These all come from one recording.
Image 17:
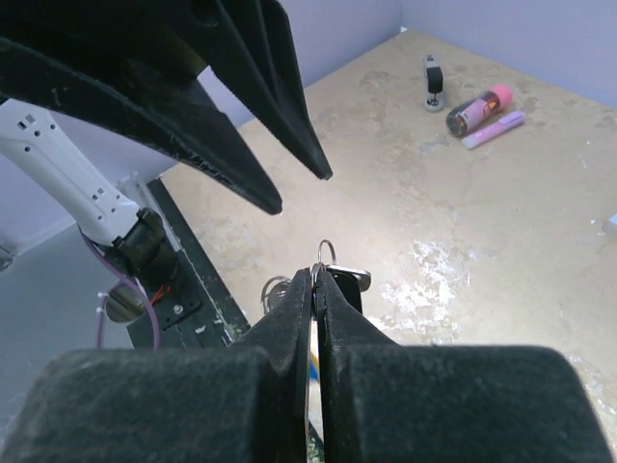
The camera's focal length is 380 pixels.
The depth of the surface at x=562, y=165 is twenty-four inches.
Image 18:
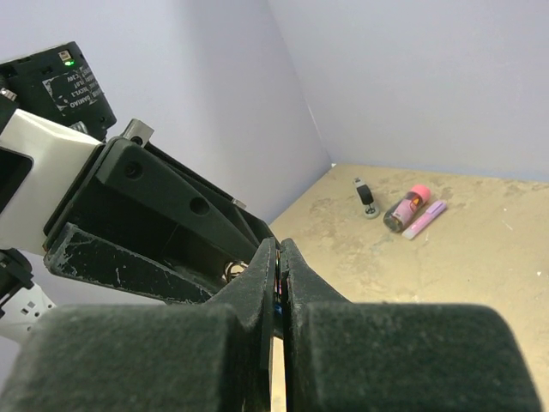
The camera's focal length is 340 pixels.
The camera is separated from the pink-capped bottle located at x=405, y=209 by twenty-eight inches.
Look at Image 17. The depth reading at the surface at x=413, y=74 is thirty-two inches.
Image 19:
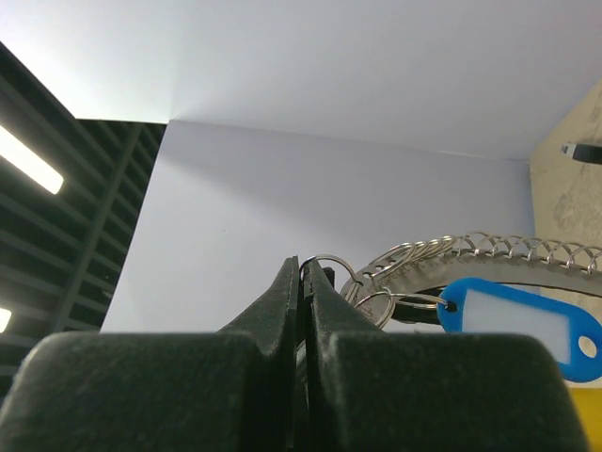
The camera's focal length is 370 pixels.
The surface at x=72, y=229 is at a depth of ninety inches.
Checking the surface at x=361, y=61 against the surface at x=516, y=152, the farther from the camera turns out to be the surface at x=516, y=152.
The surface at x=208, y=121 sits thirty-seven inches from the camera.
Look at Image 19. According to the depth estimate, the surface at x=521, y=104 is thirty inches from the camera.
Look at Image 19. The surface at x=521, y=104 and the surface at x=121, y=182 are ninety-six inches apart.
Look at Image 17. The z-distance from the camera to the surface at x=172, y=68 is six inches.
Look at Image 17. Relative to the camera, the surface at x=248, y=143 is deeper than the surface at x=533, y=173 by eight inches.
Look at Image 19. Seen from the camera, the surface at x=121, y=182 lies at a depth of ninety-eight inches.
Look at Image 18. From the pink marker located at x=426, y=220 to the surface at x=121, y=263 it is twenty-six inches.
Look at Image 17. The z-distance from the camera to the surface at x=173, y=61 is six inches.
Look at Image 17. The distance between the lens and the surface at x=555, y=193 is twenty-two inches.
